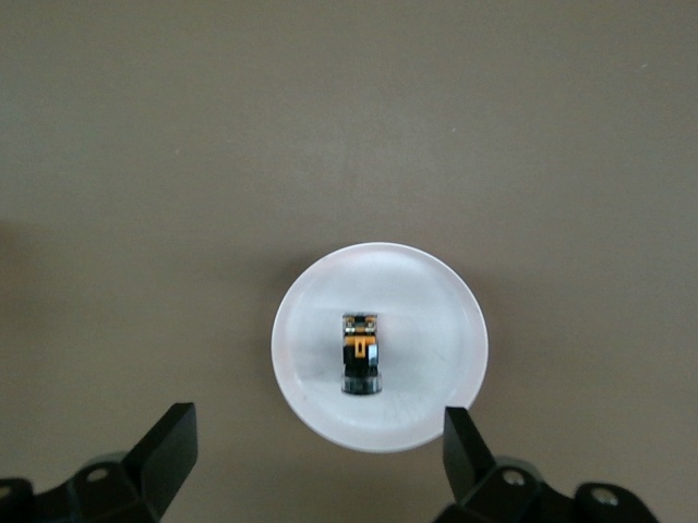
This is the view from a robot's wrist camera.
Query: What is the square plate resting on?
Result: The plate is round, on a plain greyish-brown surface.
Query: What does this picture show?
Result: A small black and orange object sits on a round white plate on a plain greyish-brown surface, with two dark gripper fingers at the bottom edge.
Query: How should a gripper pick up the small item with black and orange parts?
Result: Gently, by its opposite sides.
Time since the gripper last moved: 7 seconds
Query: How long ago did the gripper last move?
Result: The gripper last moved 7 seconds ago.
Query: Tell me how far into the scene the point at (361, 354) sits, measured from the camera.
Result: 34.3 cm
